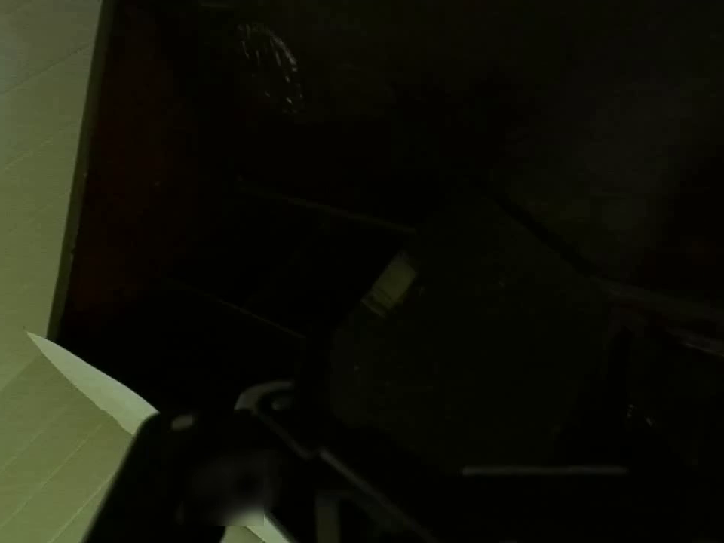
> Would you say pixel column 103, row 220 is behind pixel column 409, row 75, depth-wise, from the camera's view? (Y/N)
Y.
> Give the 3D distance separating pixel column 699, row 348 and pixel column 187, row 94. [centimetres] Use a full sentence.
Taking depth into account, pixel column 699, row 348 and pixel column 187, row 94 are 50.3 cm apart.
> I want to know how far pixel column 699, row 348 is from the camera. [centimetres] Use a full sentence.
Along the camera's viewing axis, pixel column 699, row 348 is 38.5 cm out.
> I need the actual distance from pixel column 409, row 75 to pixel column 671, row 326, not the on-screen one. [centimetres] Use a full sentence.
A straight line from pixel column 409, row 75 to pixel column 671, row 326 would be 25.7 cm long.
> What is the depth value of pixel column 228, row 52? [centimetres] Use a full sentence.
By my estimate, pixel column 228, row 52 is 48.1 cm from the camera.
